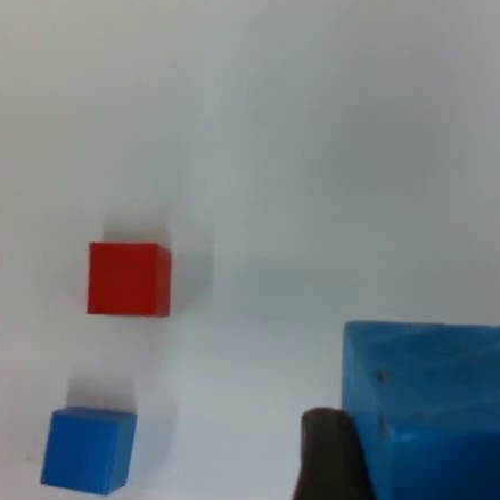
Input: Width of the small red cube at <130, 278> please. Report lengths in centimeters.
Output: I'd estimate 3.6 cm.
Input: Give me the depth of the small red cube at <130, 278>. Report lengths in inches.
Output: About 11.6 in.
